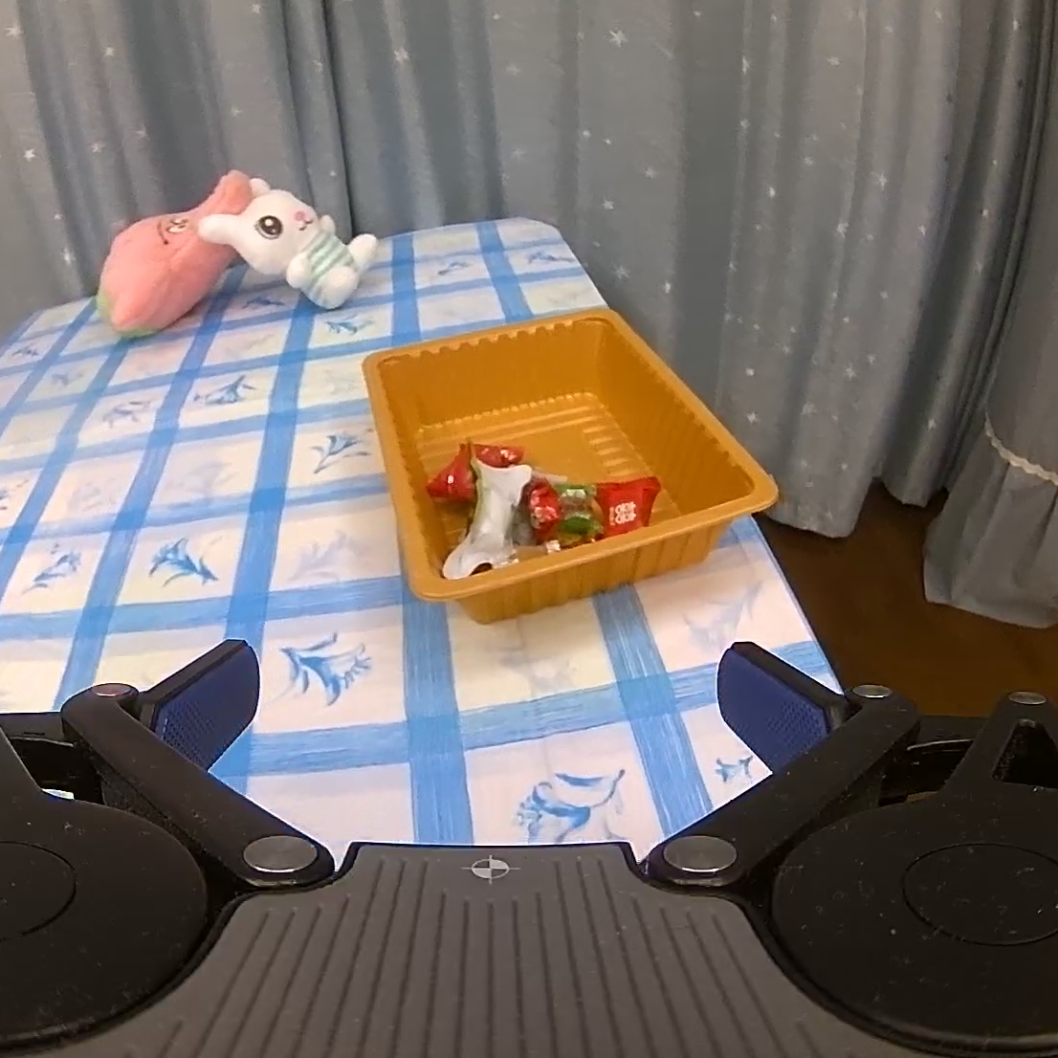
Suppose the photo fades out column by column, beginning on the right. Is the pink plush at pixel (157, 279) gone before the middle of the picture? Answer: No.
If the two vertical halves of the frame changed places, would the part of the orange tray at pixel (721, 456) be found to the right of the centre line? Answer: No.
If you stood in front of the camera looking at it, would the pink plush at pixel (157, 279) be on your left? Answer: No.
